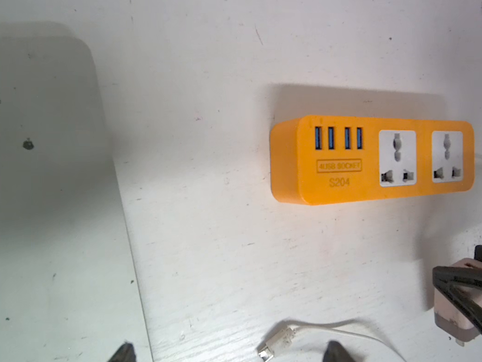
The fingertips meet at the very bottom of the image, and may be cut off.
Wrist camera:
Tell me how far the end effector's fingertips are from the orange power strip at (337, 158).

4.9 inches.

